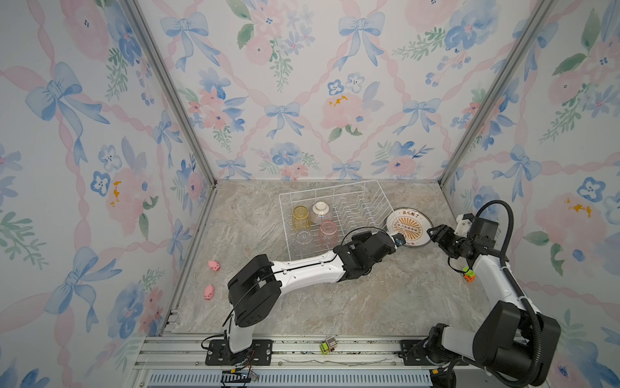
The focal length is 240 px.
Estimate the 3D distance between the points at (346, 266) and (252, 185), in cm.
79.6
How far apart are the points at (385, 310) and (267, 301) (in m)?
0.55
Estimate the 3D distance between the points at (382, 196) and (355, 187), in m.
0.19
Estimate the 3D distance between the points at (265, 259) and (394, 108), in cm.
81.3
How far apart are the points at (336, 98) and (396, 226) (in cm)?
57.8
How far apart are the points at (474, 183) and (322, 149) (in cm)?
67.6
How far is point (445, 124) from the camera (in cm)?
102.3
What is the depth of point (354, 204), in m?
1.12
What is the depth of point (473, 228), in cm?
68.7
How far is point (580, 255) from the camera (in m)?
0.61
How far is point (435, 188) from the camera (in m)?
1.21
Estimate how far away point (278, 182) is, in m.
1.23
